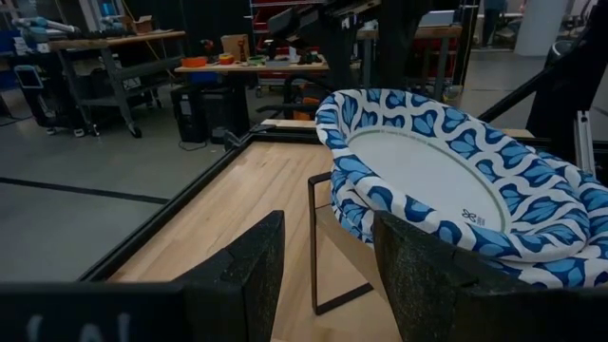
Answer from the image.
> I want to know how far point (279,230) is from the camera.
around 0.09 metres
> I want to know how far point (28,180) is from the camera.
around 2.64 metres
> I want to know how far point (15,102) is from the camera.
around 4.54 metres
> I want to know how far point (60,265) is from the camera.
around 1.68 metres
> I want to know how far point (580,271) is from the camera.
around 0.15 metres
